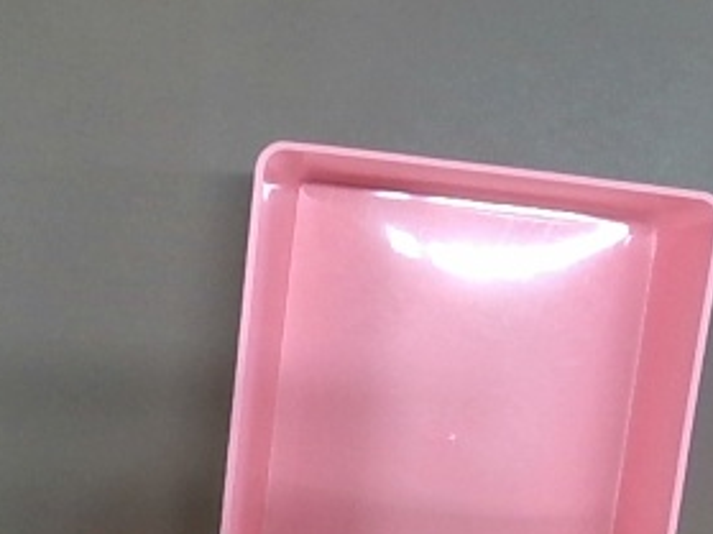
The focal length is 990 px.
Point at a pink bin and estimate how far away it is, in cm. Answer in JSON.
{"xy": [456, 456], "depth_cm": 61.3}
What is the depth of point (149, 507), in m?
0.62
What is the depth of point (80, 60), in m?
0.59
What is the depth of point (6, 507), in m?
0.63
